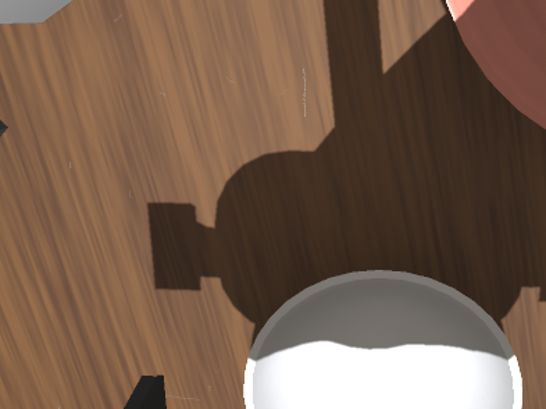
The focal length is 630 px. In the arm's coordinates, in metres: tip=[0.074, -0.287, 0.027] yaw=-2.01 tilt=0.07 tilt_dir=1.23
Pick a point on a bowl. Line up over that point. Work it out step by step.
Bowl: pixel (382, 372)
Spot straight below the gripper: (381, 280)
Offset right in the image ≈ 0.002 m
Offset up in the image ≈ -0.047 m
Image right, in the arm's axes = (cos(yaw), sin(yaw)) = (cos(-2.01), sin(-2.01)) = (-0.425, -0.905)
Image up, in the arm's axes = (-sin(yaw), cos(yaw)) = (0.905, -0.425)
Move = offset right × image right + offset up × image up = 0.002 × (-0.425, -0.905) + (-0.047) × (0.905, -0.425) = (-0.043, 0.018) m
Target = tip + move = (0.074, -0.287) + (-0.043, 0.018) = (0.031, -0.269) m
Distance to move = √((-0.043)² + 0.018²) = 0.047 m
Lined up to begin with (within 0.02 m)? 0.047 ≥ 0.02, so no
